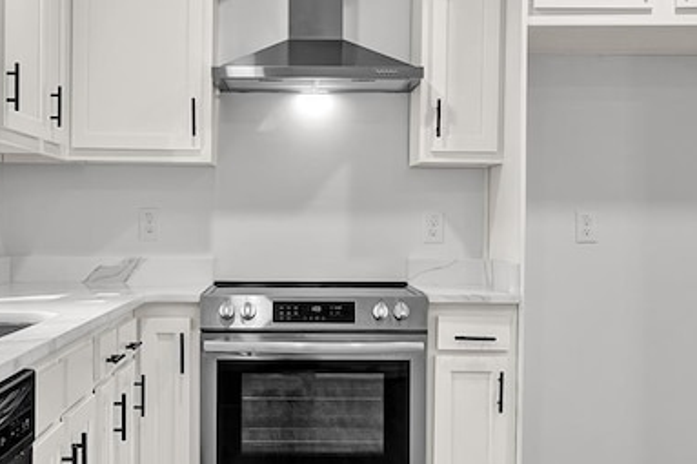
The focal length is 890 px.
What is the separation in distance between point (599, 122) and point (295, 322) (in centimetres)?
158

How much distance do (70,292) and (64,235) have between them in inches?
22.0

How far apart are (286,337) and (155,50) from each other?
1.21 meters

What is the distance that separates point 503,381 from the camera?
3189mm

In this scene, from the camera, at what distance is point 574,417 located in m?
3.77

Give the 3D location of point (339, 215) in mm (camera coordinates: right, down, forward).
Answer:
(-40, -68, 3755)

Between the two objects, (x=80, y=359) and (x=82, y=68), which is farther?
(x=82, y=68)

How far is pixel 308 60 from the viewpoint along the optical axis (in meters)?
3.41

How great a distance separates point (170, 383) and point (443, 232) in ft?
4.33

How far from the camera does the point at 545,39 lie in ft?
11.3

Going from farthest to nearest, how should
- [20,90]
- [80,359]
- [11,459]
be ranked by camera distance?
[20,90], [80,359], [11,459]

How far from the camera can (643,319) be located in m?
3.78

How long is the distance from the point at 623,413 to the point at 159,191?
2.14 m

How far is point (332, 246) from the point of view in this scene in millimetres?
3756

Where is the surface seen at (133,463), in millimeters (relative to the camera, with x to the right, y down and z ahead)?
(-736, 792, 3009)

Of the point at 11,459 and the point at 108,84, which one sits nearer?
the point at 11,459

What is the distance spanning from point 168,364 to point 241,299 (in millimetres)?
352

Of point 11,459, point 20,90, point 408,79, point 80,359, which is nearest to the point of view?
point 11,459

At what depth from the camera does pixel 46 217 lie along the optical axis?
367 centimetres

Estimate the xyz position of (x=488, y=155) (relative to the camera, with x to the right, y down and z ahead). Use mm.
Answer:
(532, -291, 3461)

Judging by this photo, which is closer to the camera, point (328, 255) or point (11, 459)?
point (11, 459)

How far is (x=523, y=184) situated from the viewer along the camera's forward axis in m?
3.19

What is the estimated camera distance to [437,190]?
12.4ft
